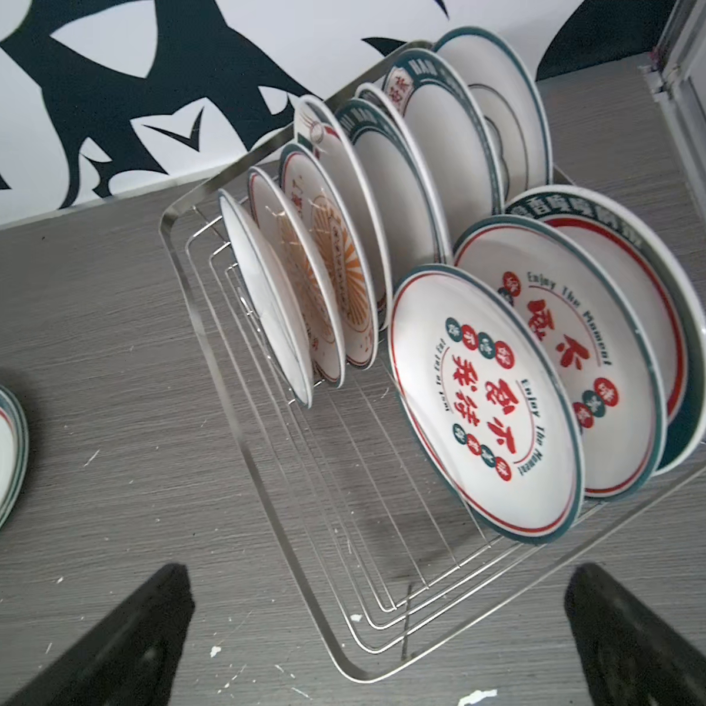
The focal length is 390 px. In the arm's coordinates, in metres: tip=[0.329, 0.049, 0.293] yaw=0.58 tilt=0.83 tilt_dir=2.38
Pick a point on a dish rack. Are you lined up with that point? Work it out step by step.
Dish rack: at (405, 572)
Where the gripper would land if lowered straight down: (453, 523)
Error right in the picture ~ -0.045 m
Error up in the picture ~ -0.038 m
Picture right, in the arm's axes = (cos(yaw), sin(yaw)) = (cos(0.58), sin(0.58)) = (0.836, 0.548)
Picture up, in the arm's axes = (-sin(yaw), cos(yaw)) = (-0.548, 0.836)
Move = error right * picture right + error up * picture up = -0.045 * (0.836, 0.548) + (-0.038) * (-0.548, 0.836) = (-0.017, -0.056) m
New position = tip + move = (0.329, 0.049) + (-0.017, -0.056) = (0.312, -0.007) m
Distance to move = sqrt((-0.017)**2 + (-0.056)**2) = 0.059 m
Lined up (within 0.02 m)? 0.059 >= 0.02, so no
